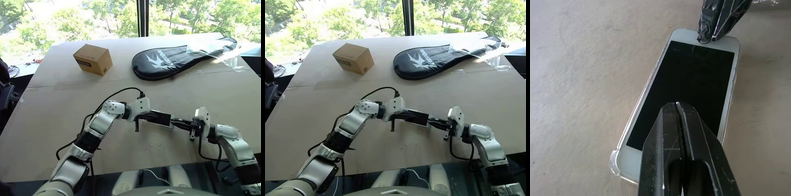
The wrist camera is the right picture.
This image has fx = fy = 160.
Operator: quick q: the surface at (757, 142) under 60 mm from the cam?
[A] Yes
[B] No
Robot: B
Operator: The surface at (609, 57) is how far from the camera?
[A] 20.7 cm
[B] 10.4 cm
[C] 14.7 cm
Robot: C
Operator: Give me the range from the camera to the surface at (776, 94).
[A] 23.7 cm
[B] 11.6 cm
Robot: B
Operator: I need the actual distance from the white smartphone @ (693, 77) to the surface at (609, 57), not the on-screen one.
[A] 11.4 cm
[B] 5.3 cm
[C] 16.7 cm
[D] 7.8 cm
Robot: D
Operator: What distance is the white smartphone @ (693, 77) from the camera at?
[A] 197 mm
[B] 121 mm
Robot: B
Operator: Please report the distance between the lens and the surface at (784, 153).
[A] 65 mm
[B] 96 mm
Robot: B
